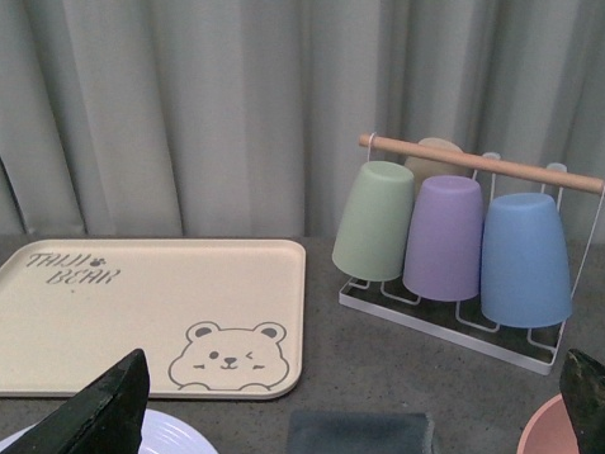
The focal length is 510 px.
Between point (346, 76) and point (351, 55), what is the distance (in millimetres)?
26

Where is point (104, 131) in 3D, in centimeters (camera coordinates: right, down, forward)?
(-24.4, -11.8, 62.7)

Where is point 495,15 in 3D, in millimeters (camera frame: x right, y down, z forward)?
(228, -250, 604)

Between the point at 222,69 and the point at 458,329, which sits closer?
the point at 458,329

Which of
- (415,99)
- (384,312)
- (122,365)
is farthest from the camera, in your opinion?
(415,99)

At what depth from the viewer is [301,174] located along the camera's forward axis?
2.233 feet

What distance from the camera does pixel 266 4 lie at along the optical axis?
22.31 inches

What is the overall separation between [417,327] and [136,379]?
1.535 ft

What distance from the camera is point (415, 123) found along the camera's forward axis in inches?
26.25

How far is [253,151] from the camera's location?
649 mm

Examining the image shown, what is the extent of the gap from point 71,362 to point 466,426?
0.379 metres

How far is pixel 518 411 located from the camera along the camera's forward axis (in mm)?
431

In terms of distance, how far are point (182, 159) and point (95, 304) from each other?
0.217 m

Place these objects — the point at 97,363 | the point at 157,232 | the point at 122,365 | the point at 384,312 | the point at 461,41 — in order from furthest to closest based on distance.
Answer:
the point at 157,232, the point at 461,41, the point at 384,312, the point at 97,363, the point at 122,365

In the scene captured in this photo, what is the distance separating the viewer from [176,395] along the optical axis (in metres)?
0.447

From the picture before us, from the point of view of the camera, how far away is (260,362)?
48.9 centimetres

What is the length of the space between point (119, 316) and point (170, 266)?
0.108 meters

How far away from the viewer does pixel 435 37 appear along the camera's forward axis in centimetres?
61.1

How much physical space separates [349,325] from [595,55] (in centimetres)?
44.7

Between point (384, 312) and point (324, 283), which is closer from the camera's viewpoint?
point (384, 312)

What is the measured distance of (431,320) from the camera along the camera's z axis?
0.524 metres

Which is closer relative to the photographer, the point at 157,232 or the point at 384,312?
the point at 384,312

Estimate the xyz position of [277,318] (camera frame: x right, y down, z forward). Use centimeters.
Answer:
(-2.8, 10.1, 54.8)
